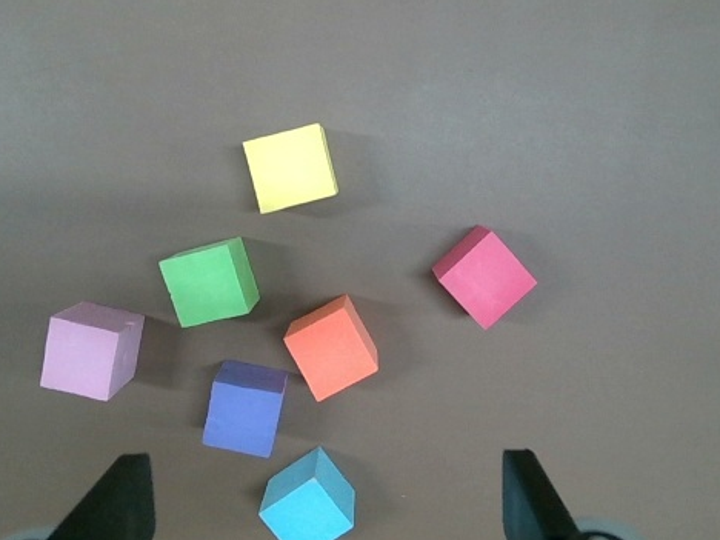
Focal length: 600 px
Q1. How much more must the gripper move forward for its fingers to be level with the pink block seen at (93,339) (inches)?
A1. About 12.9 in.

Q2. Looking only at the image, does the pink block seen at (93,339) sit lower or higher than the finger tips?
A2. Higher.

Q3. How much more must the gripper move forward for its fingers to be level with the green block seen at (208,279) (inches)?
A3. About 12.9 in.

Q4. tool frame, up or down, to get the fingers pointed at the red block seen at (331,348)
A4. Down.

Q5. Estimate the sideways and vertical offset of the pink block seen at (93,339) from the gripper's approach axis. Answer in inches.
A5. 8.5 in to the left and 2.3 in down.

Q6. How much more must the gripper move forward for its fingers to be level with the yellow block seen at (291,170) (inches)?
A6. About 13.0 in.

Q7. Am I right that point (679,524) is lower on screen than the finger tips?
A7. Yes.

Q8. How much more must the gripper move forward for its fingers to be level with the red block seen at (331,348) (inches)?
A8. About 12.9 in.

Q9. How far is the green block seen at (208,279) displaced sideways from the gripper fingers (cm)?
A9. 11.8 cm to the left.

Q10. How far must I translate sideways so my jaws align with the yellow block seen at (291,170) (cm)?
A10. 4.8 cm to the left.

